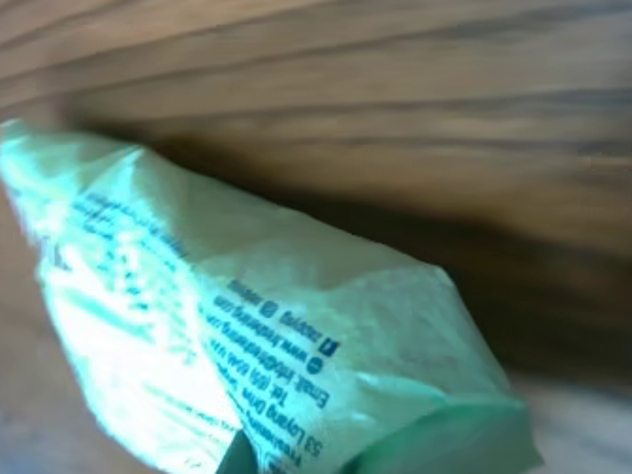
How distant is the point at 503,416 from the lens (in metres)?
0.069

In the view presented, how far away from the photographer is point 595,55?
0.064 metres

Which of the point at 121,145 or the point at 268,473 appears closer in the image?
the point at 268,473

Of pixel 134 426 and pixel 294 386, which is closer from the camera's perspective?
pixel 294 386

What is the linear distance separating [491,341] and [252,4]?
0.061m

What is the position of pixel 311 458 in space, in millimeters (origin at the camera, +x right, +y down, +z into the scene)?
(0, 24, 67)

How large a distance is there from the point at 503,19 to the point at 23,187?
0.098 meters

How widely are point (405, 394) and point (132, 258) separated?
5.3cm

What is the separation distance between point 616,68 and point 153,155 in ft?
0.262

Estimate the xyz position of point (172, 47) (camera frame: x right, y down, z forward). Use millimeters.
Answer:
(-25, -32, 106)

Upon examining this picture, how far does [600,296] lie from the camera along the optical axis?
0.076 metres

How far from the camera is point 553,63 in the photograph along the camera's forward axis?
0.067m

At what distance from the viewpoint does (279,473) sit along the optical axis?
6.9cm

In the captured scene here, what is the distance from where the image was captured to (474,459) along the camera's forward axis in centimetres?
6.9

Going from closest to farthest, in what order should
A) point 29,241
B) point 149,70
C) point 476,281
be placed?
point 476,281 < point 149,70 < point 29,241

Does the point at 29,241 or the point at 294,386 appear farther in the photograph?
the point at 29,241

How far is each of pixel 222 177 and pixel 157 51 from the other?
2.5 centimetres

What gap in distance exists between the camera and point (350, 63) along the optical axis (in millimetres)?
84

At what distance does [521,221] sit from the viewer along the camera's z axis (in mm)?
78

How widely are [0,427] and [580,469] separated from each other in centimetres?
34.8

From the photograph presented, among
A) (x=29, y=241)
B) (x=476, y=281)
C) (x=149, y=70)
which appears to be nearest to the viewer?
(x=476, y=281)

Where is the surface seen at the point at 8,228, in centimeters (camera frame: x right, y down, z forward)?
(-9.7, -0.3, 19.4)

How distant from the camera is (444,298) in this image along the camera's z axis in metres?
0.078
